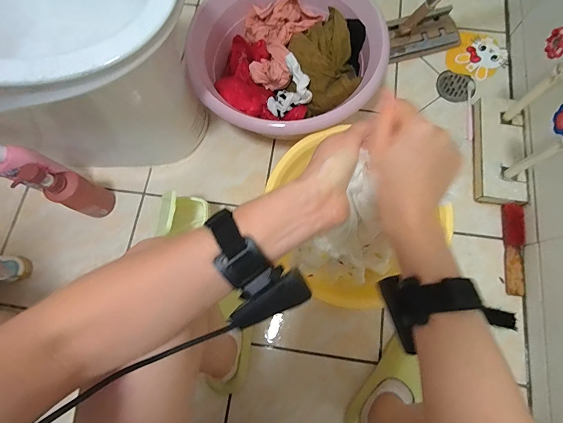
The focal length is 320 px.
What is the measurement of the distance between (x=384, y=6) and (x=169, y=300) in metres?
1.078

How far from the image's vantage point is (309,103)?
75.1 centimetres

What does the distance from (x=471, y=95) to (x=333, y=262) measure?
27.60 inches

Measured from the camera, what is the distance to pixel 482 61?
2.906 ft

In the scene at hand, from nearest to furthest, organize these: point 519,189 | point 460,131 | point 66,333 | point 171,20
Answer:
1. point 66,333
2. point 171,20
3. point 519,189
4. point 460,131

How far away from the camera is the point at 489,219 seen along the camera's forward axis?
0.766 metres

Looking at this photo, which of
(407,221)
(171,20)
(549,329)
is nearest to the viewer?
(407,221)

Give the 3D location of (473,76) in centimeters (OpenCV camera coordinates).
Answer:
(54.4, -38.1, 87.7)

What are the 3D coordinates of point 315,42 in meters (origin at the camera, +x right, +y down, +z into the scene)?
(0.079, -0.387, 0.726)

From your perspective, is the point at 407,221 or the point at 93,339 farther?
the point at 407,221

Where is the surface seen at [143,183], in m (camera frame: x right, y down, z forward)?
(-0.357, -0.075, 0.855)

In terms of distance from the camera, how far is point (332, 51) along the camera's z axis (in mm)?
739

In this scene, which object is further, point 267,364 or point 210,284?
point 267,364

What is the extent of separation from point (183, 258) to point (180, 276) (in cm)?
1.3

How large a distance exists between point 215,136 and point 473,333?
769 millimetres

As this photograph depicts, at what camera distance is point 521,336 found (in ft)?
2.292

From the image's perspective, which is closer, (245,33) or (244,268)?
(244,268)

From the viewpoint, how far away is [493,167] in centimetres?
77.4

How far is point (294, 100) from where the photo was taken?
2.440 ft

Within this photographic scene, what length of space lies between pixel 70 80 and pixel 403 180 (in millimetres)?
469

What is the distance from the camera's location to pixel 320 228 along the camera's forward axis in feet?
0.901

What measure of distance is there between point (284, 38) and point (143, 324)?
0.811m

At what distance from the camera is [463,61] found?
887 millimetres
